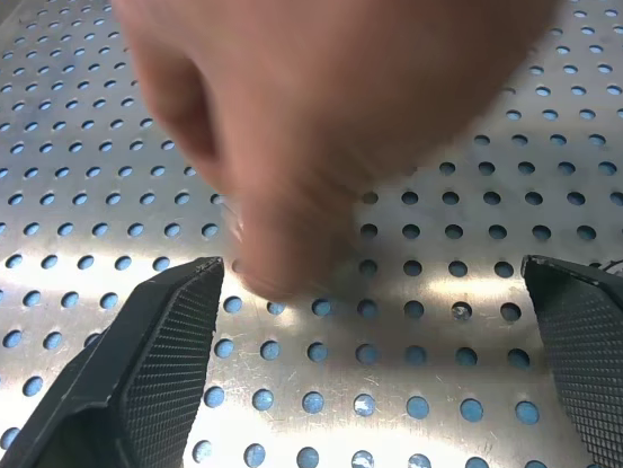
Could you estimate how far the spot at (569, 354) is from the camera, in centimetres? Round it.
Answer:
Looks like 8 centimetres.
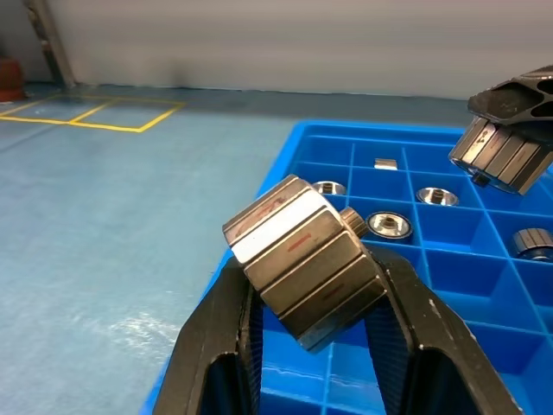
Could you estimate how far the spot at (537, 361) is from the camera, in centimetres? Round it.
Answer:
Looks like 17 centimetres.
